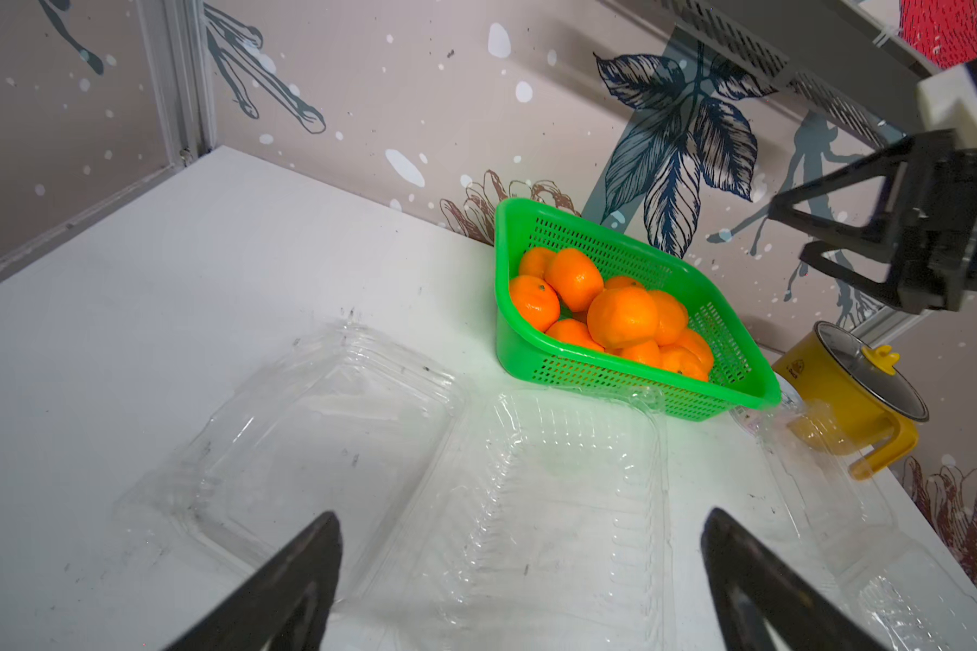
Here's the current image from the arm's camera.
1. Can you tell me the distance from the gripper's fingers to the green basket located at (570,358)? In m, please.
0.252 m
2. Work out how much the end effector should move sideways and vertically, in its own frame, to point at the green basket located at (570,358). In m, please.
0.048 m to the right; 0.098 m down
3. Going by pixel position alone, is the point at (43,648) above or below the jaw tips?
below
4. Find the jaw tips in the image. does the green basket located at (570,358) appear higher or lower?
higher
